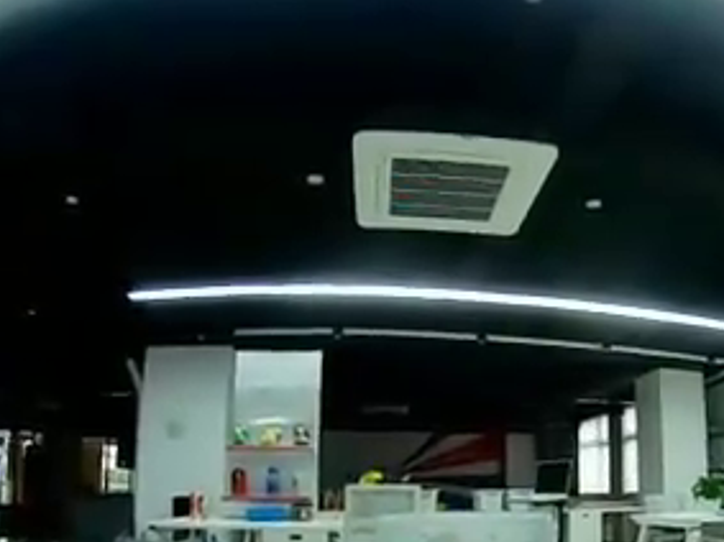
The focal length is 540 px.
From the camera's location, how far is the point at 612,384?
5.705 meters

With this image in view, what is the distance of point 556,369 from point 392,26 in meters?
4.726

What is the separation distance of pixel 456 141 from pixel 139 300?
342.9cm

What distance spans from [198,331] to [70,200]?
2840 mm

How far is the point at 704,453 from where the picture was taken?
5.225 m

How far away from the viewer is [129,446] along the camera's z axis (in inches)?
202.70

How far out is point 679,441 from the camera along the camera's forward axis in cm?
525.4

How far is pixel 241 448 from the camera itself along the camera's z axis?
402.5 cm

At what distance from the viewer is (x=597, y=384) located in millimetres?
5684

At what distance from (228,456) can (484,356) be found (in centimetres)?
304.0

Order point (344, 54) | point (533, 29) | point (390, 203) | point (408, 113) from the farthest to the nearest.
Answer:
point (390, 203), point (408, 113), point (344, 54), point (533, 29)

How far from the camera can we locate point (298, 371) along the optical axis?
14.530 ft

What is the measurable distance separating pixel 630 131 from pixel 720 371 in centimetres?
494.5

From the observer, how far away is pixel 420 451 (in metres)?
5.341

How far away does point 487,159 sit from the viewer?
2.523 m

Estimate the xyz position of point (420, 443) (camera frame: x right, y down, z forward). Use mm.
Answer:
(603, 1792, 5381)

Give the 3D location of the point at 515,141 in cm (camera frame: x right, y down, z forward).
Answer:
(66.0, -62.2, 238.2)

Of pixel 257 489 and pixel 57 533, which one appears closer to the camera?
pixel 257 489

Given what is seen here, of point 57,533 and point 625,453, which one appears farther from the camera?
point 625,453

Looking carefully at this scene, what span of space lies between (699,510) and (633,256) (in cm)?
239.7

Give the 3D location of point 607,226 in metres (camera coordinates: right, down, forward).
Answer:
(1.517, -0.353, 3.203)

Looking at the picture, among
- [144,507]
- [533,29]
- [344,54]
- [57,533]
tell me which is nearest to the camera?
[533,29]

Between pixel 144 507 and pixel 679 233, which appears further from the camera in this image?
pixel 144 507
